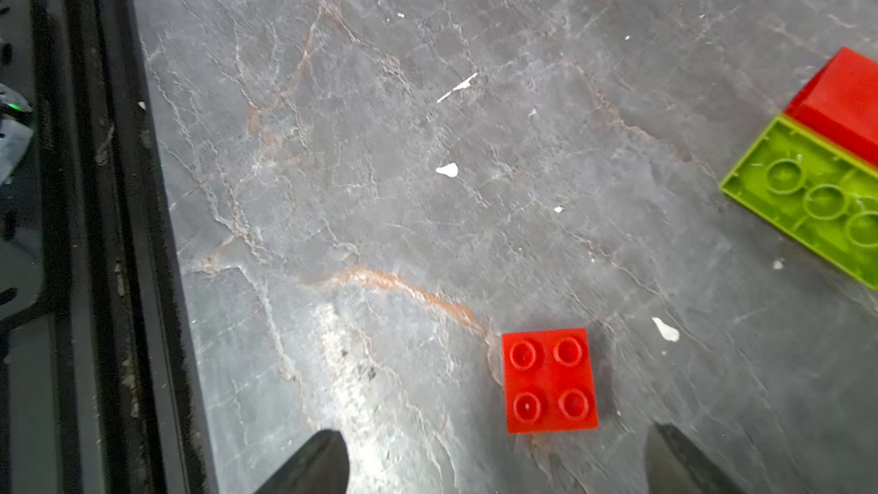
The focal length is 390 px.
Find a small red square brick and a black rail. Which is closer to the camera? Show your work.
Small red square brick: pixel (549, 379), depth: about 13.8 cm
Black rail: pixel (74, 241), depth: about 19.1 cm
Depths: 13.8 < 19.1
Answer: small red square brick
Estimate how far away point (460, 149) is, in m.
0.191
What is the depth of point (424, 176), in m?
0.188
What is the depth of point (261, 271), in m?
0.181
